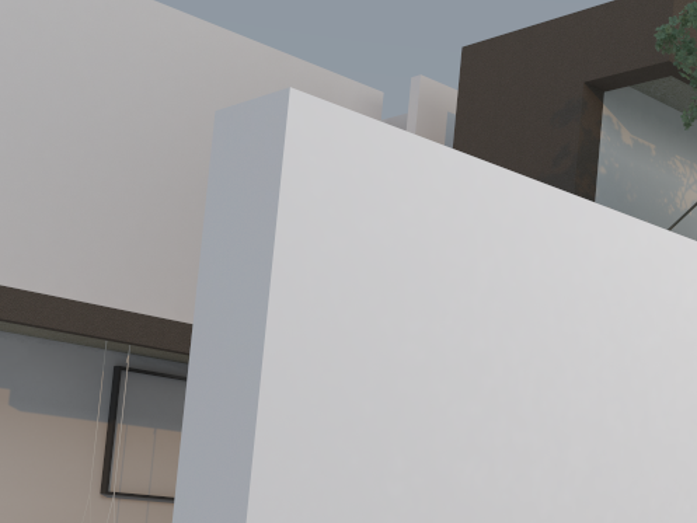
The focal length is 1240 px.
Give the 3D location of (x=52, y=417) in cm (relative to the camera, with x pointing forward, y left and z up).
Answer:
(1207, 285, -150)

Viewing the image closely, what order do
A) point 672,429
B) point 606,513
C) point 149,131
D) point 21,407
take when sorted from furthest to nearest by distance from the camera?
point 149,131, point 21,407, point 672,429, point 606,513

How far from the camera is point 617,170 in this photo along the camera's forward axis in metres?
12.3

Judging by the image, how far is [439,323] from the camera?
4.98 meters

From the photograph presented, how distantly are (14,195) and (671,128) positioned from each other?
6539 mm

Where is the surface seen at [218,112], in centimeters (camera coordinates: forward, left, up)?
(497, 50, 57)

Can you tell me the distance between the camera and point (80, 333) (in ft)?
33.5

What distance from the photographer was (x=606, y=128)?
1219cm

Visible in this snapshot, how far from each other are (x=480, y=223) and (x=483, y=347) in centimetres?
51

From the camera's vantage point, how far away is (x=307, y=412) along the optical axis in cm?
452

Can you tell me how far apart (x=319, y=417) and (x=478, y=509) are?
0.92m

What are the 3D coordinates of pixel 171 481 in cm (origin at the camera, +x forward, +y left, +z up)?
(1279, 183, -227)

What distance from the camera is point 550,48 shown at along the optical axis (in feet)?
40.9

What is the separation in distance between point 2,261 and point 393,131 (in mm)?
7820

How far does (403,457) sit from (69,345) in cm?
803

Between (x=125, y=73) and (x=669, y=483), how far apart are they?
8.58m

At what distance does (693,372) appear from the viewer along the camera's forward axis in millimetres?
6059

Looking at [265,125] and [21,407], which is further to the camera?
[21,407]

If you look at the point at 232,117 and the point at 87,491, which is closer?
the point at 232,117

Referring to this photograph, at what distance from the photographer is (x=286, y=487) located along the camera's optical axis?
14.5ft

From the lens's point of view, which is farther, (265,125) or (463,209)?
(463,209)

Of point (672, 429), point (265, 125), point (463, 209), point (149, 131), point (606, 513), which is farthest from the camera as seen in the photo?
point (149, 131)

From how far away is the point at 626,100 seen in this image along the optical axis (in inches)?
489
